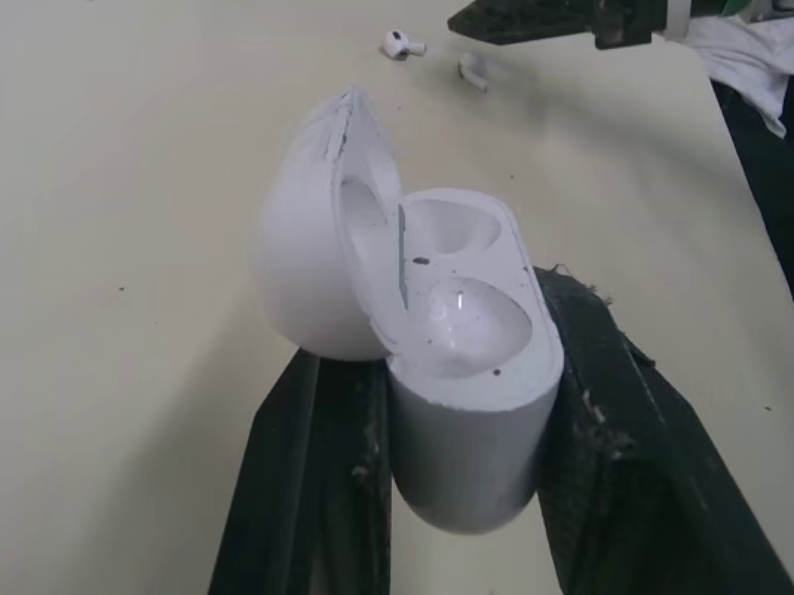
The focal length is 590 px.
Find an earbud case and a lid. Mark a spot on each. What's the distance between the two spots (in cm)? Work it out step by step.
Earbud case: at (419, 282), depth ≈ 7.7 cm
Lid: at (336, 306), depth ≈ 6.2 cm
Difference across the image ≈ 0.9 cm
Depth difference = 7.7 − 6.2 = 1.5 cm
Distance = √(difference across the image² + depth difference²) = √(0.9² + 1.5²) = 1.7 cm
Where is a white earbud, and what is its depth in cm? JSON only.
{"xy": [398, 46], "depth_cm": 33.8}
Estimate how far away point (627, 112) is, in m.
0.39
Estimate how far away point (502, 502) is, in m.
0.07
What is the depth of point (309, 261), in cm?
6.2
